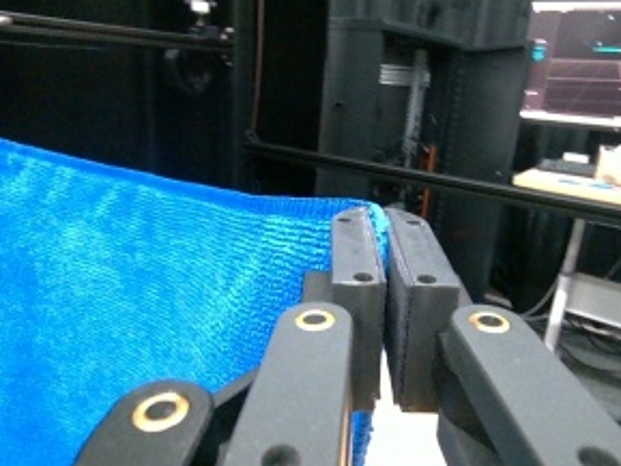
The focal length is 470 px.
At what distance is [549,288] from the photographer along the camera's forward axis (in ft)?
6.188

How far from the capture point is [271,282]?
14.8cm

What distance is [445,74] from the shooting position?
194.6cm

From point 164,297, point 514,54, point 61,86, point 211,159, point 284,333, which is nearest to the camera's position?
point 284,333

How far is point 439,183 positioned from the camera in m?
1.167

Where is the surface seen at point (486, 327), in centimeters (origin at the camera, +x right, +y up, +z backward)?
(2.7, -1.4, -7.0)

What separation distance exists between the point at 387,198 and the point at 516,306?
0.733 meters

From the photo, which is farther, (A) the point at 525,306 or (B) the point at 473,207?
(A) the point at 525,306

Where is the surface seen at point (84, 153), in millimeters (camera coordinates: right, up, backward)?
(-658, 233, -1400)

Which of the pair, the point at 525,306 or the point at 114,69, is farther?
the point at 525,306

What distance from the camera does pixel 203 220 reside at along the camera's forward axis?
6.78 inches

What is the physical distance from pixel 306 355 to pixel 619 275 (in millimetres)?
1988

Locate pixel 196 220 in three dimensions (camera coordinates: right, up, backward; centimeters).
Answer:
(-4.2, 0.5, -17.4)

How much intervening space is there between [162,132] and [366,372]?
1568mm

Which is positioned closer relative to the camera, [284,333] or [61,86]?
[284,333]

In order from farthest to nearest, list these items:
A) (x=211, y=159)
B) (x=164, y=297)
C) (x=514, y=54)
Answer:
(x=211, y=159)
(x=514, y=54)
(x=164, y=297)

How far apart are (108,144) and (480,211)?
4.113 ft

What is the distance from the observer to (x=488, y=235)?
1.567 meters

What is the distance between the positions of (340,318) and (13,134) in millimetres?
1456

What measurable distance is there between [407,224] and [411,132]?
82.32 inches

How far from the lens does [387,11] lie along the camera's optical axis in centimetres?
212.7

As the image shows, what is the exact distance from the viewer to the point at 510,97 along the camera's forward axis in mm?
1459

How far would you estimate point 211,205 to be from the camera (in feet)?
0.559
